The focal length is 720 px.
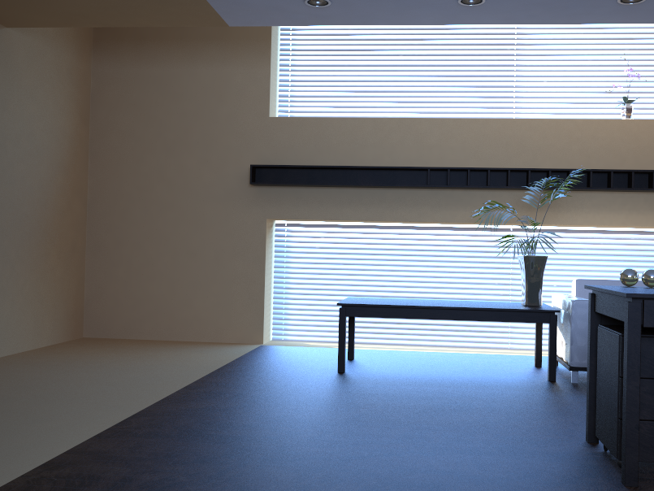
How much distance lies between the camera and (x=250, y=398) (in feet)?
16.7

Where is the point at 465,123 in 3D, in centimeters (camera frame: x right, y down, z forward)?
(151, -133, 777)

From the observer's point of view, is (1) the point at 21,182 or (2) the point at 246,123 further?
(2) the point at 246,123

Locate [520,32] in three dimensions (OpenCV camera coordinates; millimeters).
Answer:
(2191, -2416, 8060)

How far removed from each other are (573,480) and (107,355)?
16.0 ft

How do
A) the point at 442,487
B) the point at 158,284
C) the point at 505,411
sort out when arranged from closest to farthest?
the point at 442,487
the point at 505,411
the point at 158,284

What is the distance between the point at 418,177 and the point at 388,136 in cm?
57

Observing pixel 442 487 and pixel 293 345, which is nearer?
pixel 442 487

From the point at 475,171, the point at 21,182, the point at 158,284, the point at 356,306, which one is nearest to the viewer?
the point at 356,306

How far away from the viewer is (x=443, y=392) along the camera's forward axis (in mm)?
5453

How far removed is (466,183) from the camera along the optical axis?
7735 millimetres

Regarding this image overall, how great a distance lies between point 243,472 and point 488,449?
134cm

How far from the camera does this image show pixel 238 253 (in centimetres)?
811

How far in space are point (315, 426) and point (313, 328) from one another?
403 centimetres

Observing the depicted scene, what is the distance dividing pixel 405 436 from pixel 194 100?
5.30 meters

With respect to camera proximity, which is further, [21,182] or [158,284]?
[158,284]

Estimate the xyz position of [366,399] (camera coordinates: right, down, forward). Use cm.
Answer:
(29, 110, 513)

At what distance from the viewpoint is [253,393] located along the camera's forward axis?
5.30 m

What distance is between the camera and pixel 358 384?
5.73m

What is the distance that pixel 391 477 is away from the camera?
11.0 ft

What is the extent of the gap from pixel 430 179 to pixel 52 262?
161 inches

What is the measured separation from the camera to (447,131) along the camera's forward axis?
7801mm

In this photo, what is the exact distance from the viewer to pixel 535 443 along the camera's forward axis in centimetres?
400
